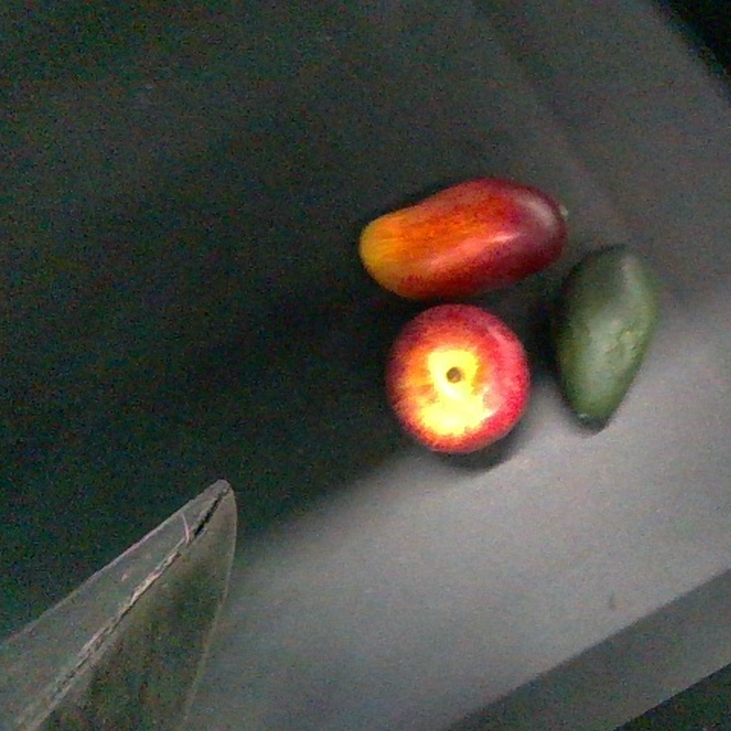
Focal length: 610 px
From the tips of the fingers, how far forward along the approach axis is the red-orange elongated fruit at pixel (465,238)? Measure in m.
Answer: 0.247 m
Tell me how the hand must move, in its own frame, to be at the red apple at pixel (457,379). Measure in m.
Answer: right: 0.003 m; down: 0.083 m; forward: 0.182 m
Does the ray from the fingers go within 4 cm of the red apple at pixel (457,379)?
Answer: nope
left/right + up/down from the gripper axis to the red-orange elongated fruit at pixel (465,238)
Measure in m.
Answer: right: 0.008 m; down: 0.032 m
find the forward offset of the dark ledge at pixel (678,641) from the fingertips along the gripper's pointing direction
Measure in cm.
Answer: 13.2 cm
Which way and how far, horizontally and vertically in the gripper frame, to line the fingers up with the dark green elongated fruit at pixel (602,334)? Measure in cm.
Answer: right: 7.9 cm; down: 7.1 cm
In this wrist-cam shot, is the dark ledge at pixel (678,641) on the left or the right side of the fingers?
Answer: right
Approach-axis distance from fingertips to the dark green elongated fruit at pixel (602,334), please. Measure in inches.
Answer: 8.2 in
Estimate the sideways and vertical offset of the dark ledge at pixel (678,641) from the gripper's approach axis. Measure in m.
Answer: right: 0.122 m; down: 0.216 m
